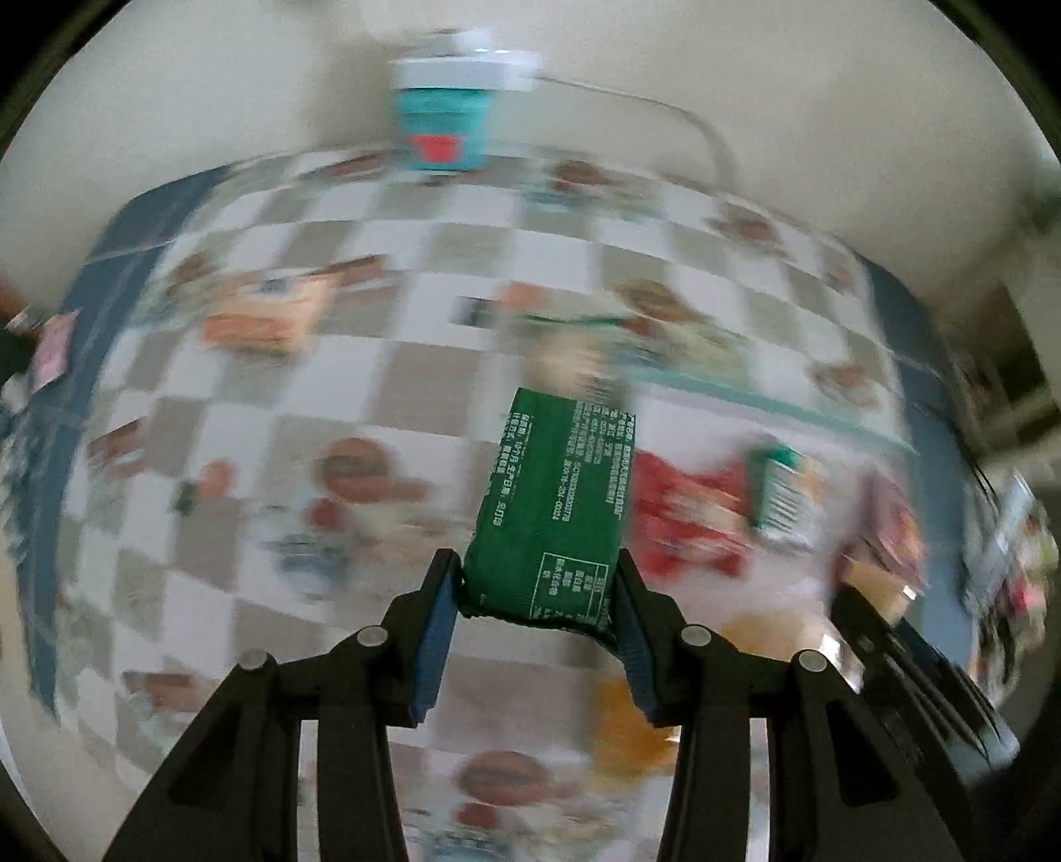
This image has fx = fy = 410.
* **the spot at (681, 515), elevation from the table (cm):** 3.7
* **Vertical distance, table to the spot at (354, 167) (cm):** 0.0
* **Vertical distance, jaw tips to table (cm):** 9.7
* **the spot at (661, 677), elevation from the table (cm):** 15.4
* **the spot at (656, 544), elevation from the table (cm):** 3.2
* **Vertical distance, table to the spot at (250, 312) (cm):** 3.1
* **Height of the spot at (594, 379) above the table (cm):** 1.9
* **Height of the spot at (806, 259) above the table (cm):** 0.0
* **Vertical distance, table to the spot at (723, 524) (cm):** 4.3
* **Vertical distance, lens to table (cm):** 23.2
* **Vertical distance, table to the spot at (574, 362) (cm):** 2.1
